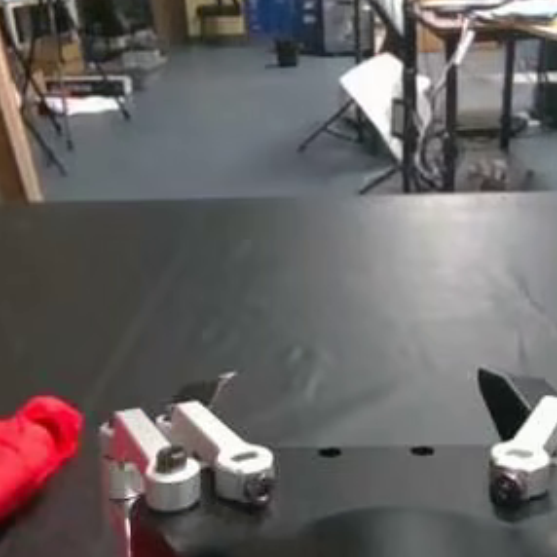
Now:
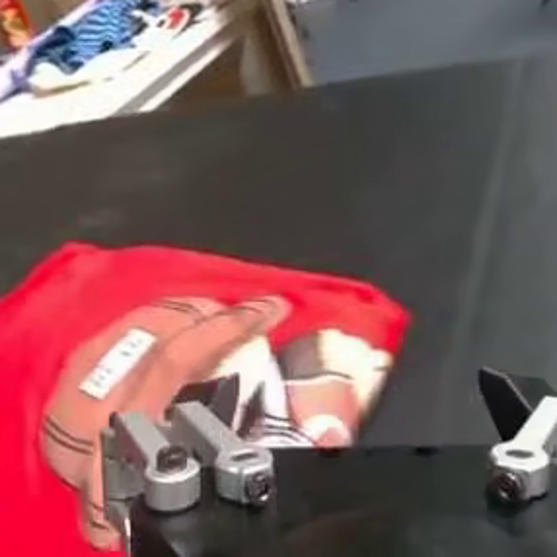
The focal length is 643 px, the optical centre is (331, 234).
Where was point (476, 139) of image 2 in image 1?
[145, 271]
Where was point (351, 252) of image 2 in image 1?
out of view
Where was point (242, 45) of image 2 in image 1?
out of view
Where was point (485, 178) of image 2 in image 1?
[140, 309]
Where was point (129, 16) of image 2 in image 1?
out of view
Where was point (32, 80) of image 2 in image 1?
out of view
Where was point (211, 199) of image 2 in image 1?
out of view
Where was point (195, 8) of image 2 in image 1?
out of view
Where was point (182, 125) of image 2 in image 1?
out of view
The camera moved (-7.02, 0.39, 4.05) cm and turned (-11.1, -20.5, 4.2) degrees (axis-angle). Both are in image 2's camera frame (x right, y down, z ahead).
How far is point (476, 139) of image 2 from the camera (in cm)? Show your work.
Same point in image 1: (145, 271)
Lens distortion: small
Corrected for the turn = (145, 271) rotated by (11.1, 20.5, -4.2) degrees = (379, 150)
Parallax in x = 379 - 476 = -97 px
Pixels from centre = 379 - 331 = 48 px
Depth = (focal length × move right - pixels from centre × move ahead) / parallax = (643 × (-7.02) - 48 × 4.05) / (-97) = (-4513.86 - 194.4) / (-97) = -4708.26 / (-97) = 48.5 cm
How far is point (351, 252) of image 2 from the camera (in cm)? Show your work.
Same point in image 1: out of view, so can't triangulate
Depth ≈ 40.4 cm
